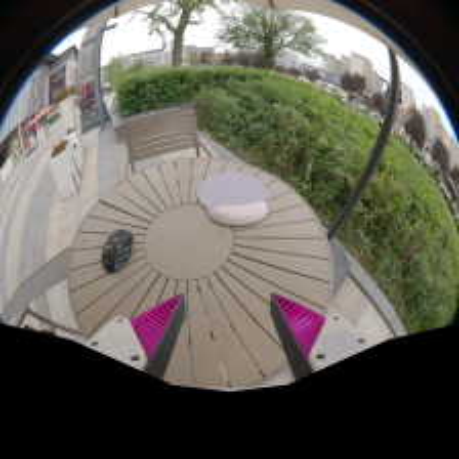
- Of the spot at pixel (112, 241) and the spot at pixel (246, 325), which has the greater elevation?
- the spot at pixel (112, 241)
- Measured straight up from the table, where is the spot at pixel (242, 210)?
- roughly 2.4 cm
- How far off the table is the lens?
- roughly 39.0 cm
